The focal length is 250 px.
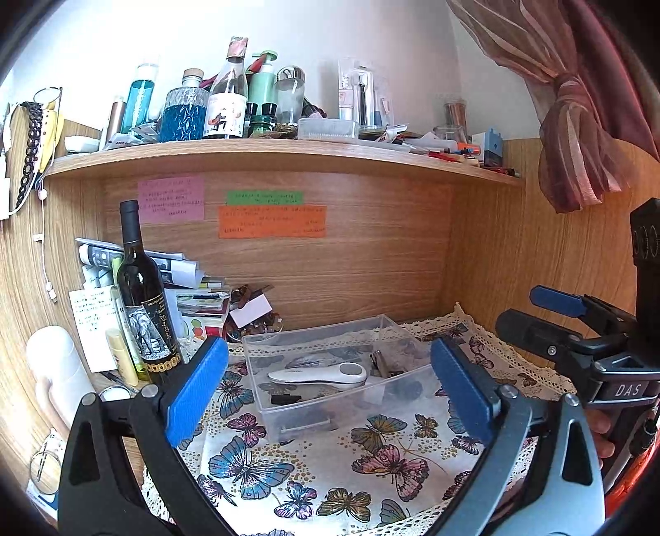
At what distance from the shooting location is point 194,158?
24.6 cm

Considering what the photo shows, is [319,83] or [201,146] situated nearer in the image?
[201,146]

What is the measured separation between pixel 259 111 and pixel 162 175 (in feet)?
0.747

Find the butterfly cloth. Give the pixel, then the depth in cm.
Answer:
(330, 466), 22.4 cm

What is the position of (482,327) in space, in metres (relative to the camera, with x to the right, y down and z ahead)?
(0.321, 0.130, 0.457)

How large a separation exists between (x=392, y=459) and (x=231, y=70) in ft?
1.730

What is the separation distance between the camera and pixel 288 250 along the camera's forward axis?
19.45 inches

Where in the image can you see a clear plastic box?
(263,363)

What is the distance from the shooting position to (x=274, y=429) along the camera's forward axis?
24.1cm

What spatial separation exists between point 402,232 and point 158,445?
0.560 metres

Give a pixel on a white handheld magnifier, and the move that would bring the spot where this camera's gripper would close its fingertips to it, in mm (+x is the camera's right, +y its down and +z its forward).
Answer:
(317, 376), offset (-19, 128, 220)

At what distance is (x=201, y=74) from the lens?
22.8 centimetres

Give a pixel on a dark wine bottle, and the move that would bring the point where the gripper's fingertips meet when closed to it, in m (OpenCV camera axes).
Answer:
(144, 297), offset (-0.239, 0.005, 0.130)

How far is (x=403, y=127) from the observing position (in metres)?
0.250

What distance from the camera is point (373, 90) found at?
40.1cm

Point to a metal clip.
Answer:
[377,363]

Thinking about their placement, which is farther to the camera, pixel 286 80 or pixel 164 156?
pixel 286 80

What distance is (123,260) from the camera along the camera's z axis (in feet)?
0.832

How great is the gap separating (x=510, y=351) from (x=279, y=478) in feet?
1.481

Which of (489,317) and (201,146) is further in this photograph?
(489,317)

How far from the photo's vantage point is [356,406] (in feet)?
0.915

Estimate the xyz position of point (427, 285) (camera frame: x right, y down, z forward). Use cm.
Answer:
(24.5, 4.9, 60.7)
